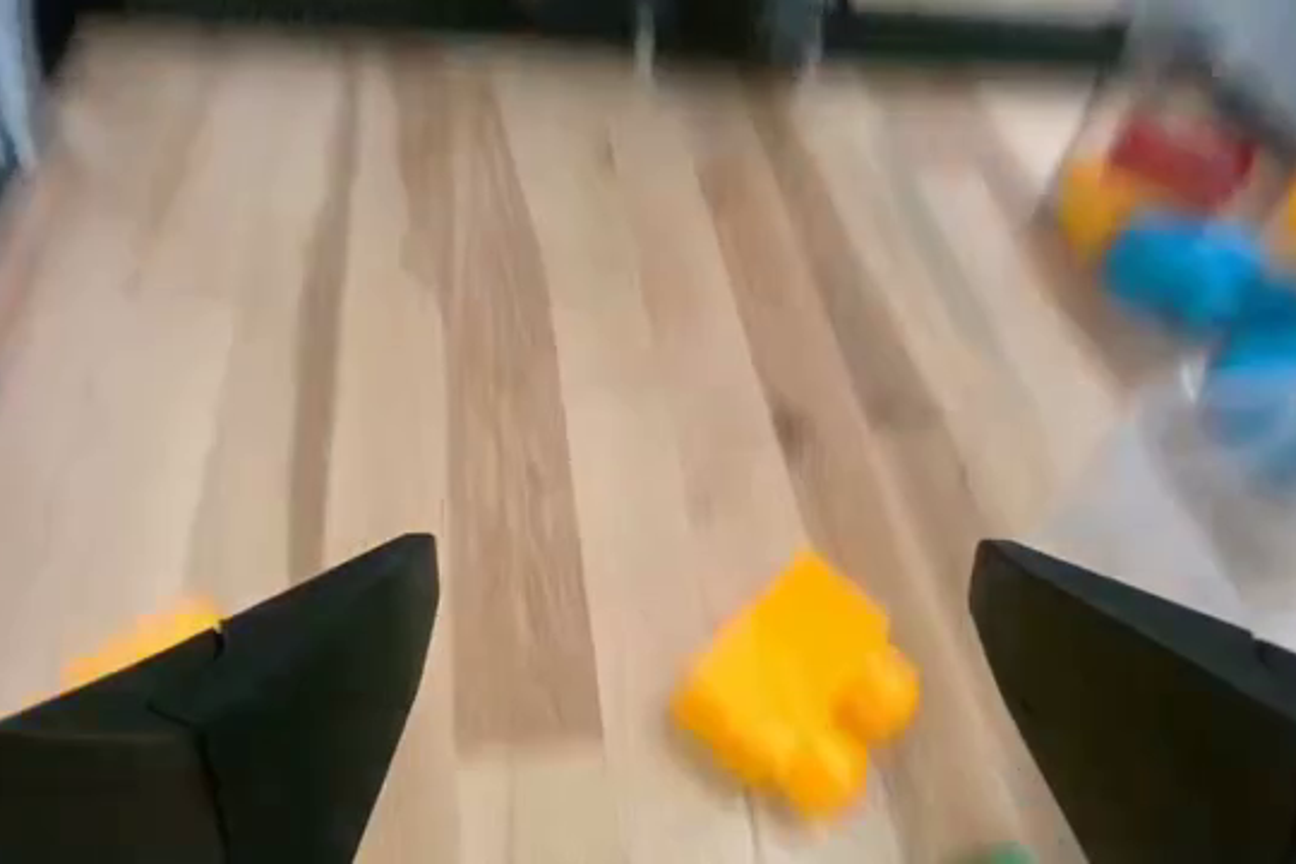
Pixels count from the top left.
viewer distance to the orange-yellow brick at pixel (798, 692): 0.235 m
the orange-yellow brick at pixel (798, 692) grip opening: 0.069 m
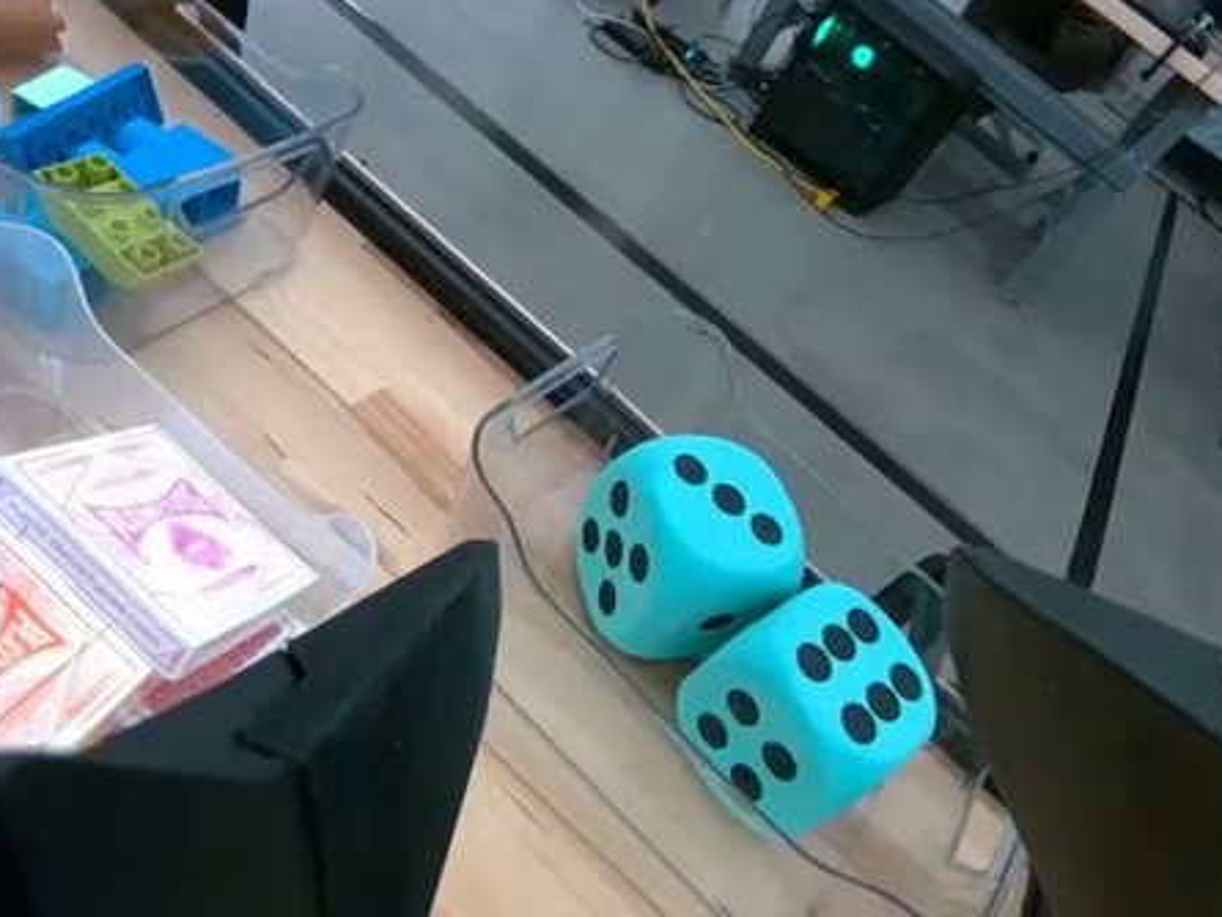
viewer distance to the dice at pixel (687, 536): 0.379 m
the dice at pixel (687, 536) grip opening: 0.106 m
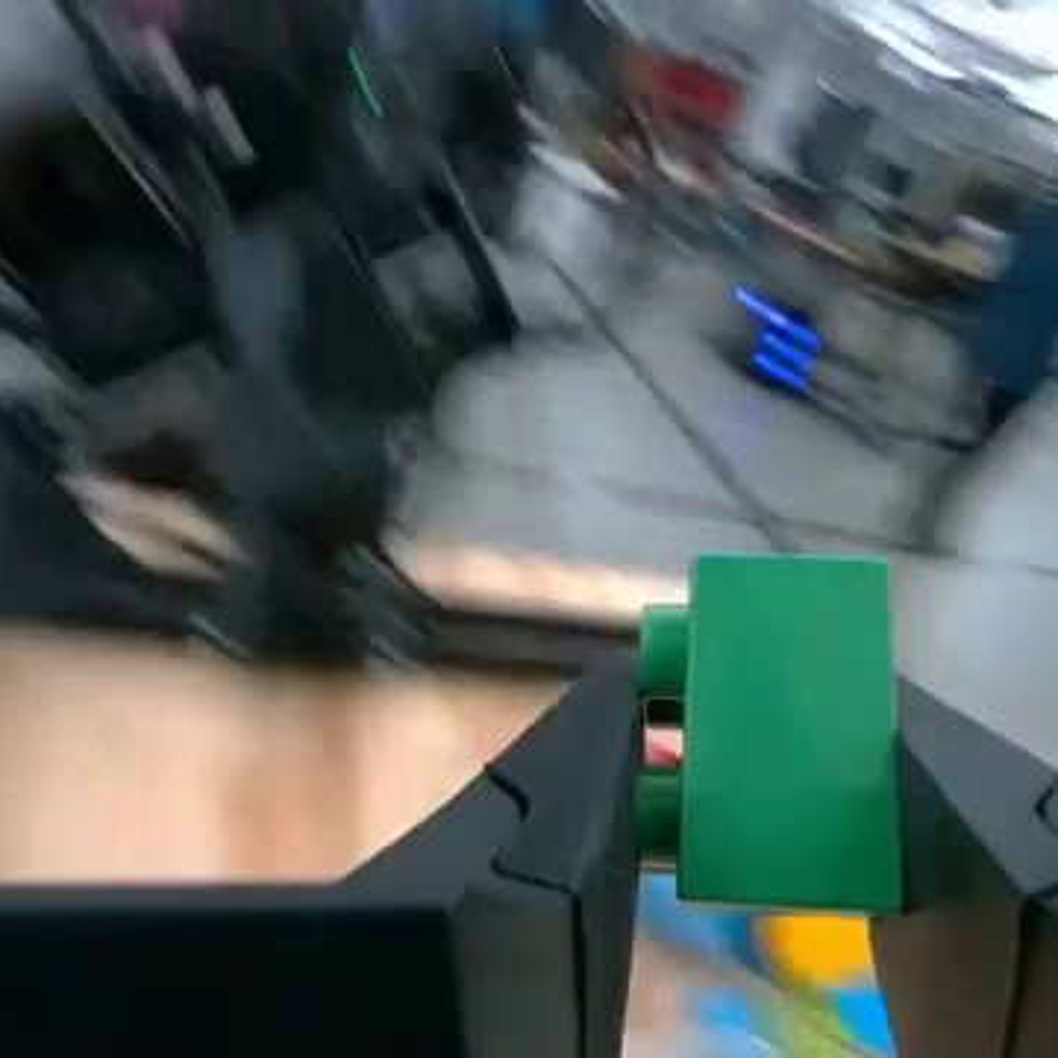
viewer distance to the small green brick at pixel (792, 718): 0.086 m
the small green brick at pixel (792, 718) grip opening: 0.019 m
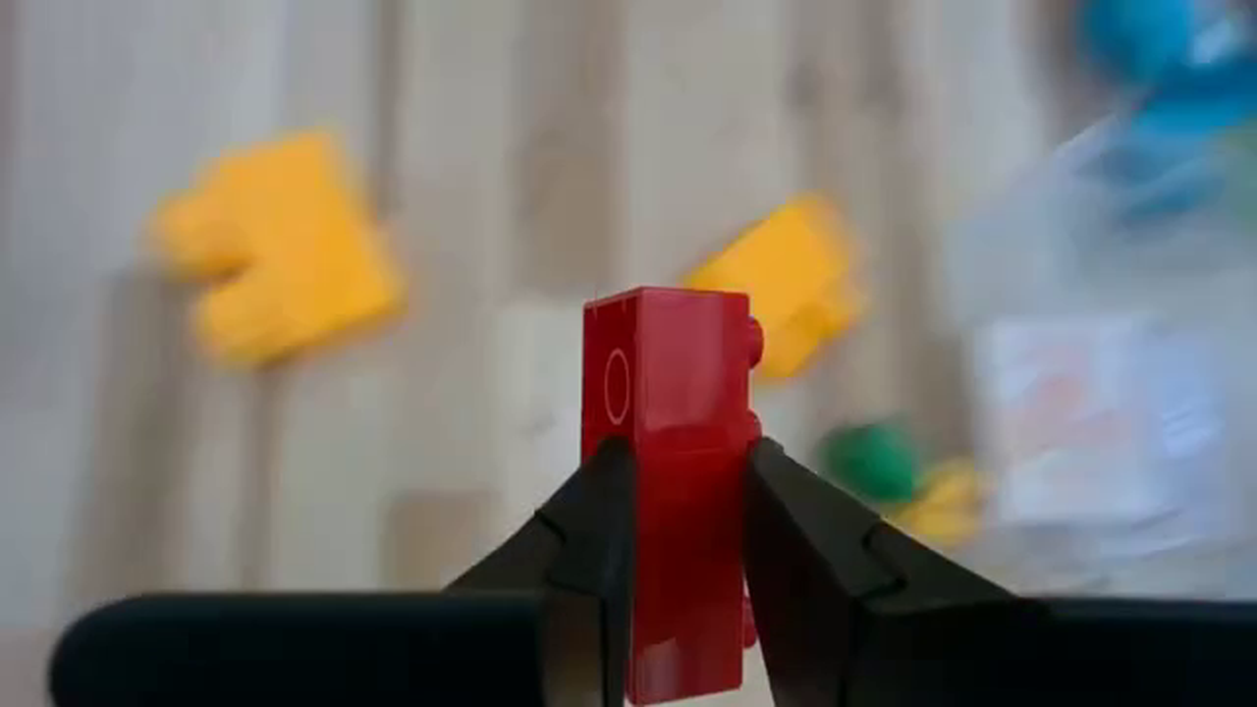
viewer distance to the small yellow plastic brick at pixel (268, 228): 0.193 m
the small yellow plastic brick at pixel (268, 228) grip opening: 0.057 m
